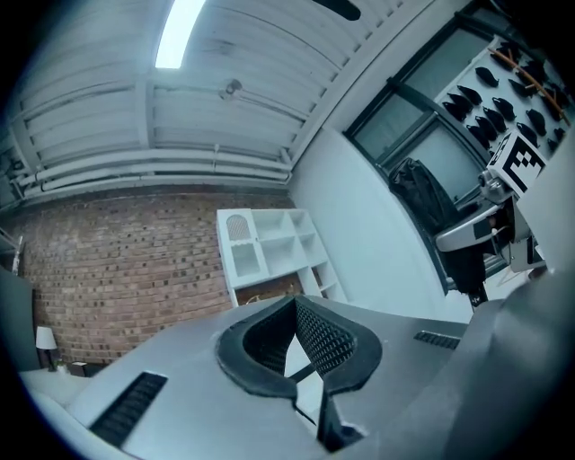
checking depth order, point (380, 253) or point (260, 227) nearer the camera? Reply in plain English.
Looking at point (380, 253) and point (260, 227), what sits nearer the lens is point (380, 253).
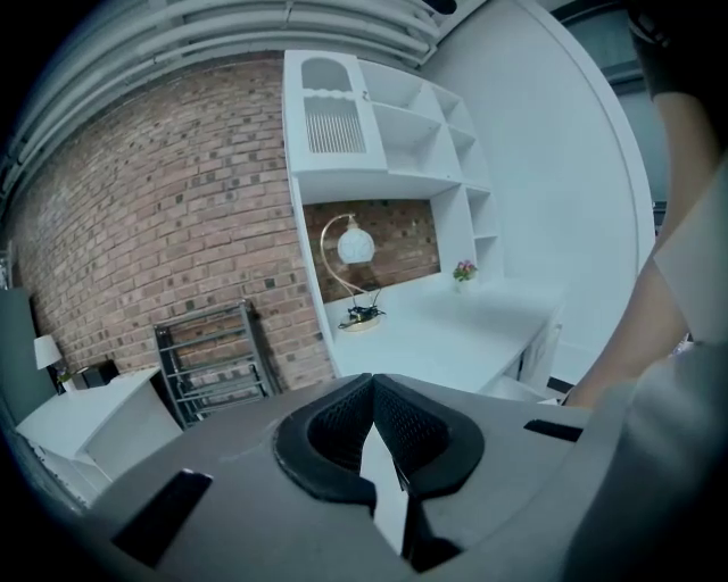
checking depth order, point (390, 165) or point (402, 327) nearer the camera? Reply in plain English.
Looking at point (390, 165) and point (402, 327), what sits nearer the lens is point (402, 327).
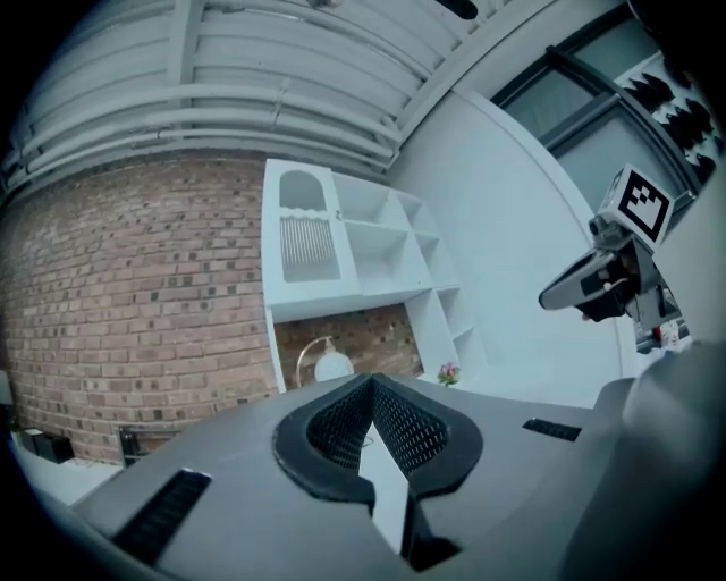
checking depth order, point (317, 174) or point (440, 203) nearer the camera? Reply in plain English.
Looking at point (317, 174) and point (440, 203), what sits nearer the lens is point (317, 174).
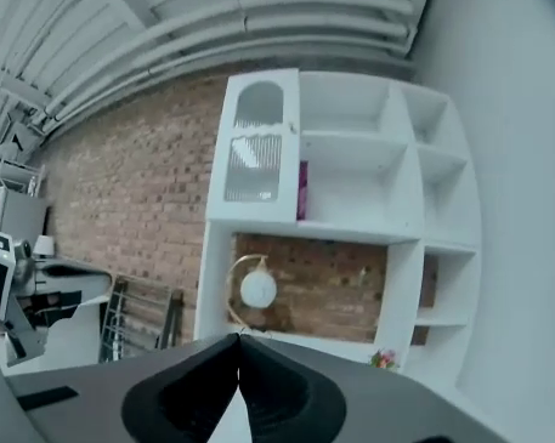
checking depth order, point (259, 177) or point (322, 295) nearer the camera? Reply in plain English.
Looking at point (259, 177) and point (322, 295), what sits nearer the lens is point (259, 177).
